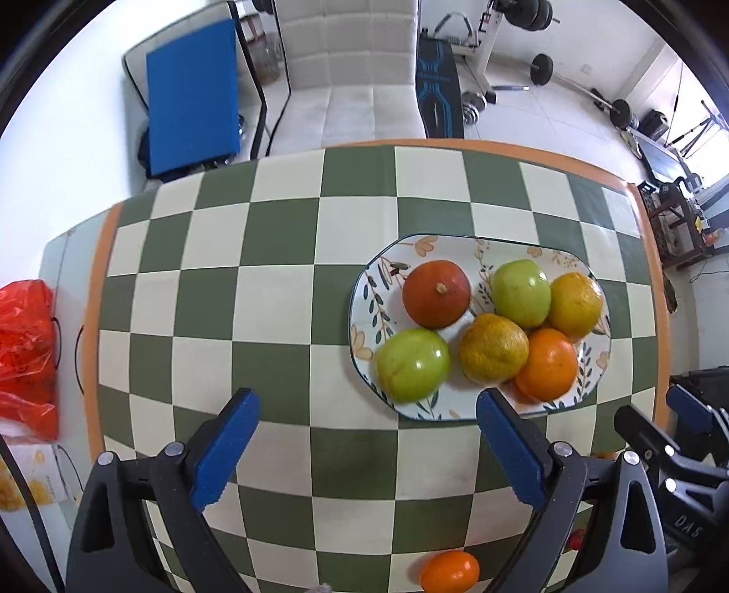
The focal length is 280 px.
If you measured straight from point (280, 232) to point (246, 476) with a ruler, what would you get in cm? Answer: Just about 25 centimetres.
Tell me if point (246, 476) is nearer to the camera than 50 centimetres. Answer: yes
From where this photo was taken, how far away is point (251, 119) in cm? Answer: Looks like 67 centimetres.
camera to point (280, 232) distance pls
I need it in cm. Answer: Roughly 27 centimetres.
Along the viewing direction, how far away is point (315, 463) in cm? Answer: 23 centimetres from the camera.
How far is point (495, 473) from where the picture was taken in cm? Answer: Roughly 23 centimetres from the viewpoint.
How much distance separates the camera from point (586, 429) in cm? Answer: 23 centimetres.
